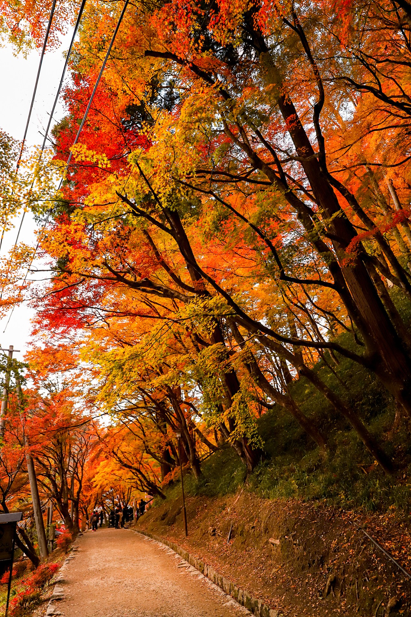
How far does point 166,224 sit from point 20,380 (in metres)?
5.68

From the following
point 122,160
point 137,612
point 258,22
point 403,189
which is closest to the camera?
point 137,612

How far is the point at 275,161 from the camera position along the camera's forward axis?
700cm

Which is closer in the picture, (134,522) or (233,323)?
(233,323)

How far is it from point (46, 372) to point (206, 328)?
8020mm

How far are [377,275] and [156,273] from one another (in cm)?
643

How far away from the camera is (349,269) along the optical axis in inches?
270

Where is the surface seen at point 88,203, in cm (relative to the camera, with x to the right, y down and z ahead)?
(-224, -200, 700)

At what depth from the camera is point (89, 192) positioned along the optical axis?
9.60m

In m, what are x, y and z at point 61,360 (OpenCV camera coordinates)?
(-5.23, 1.88, 13.27)

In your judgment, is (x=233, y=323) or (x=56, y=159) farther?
(x=233, y=323)

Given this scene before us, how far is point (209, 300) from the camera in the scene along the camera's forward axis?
22.0 ft

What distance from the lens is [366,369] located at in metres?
9.85

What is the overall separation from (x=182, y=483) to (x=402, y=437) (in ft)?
27.8

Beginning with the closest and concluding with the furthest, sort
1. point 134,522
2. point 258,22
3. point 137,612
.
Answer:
point 137,612 → point 258,22 → point 134,522

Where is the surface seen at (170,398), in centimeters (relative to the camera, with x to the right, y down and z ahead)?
(-136, 352, 1424)

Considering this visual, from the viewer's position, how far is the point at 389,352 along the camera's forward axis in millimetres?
6388

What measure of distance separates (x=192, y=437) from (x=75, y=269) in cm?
1329

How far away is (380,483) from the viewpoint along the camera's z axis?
586cm

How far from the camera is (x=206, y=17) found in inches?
325

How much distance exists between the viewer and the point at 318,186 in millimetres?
7229

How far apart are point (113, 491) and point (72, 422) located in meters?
24.8
